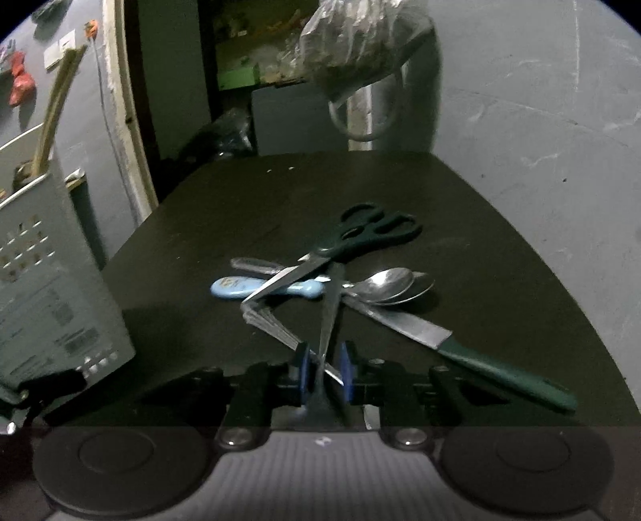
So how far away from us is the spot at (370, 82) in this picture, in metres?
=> approx. 0.463 m
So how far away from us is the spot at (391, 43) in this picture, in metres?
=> approx. 0.374 m
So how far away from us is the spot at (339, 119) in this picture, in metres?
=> approx. 0.632 m
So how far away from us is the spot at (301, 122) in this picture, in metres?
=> approx. 1.046 m
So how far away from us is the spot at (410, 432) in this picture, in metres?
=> approx. 0.055 m
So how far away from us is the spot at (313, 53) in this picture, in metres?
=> approx. 0.403 m
